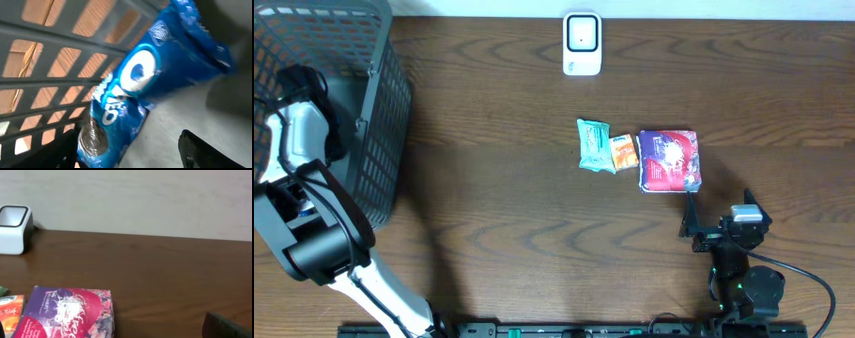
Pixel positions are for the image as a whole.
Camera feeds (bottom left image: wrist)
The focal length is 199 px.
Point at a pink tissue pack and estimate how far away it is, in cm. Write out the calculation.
Location: (63, 332)
Endpoints: (16, 329), (114, 329)
Apparent span = 114 - 16 = 98 px
Real span: about 11.4 cm
Distance from the camera = focal length * real span / apparent span = 199 * 11.4 / 98 = 23.1 cm
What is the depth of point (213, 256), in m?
0.51
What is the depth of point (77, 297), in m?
0.27
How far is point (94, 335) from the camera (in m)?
0.22
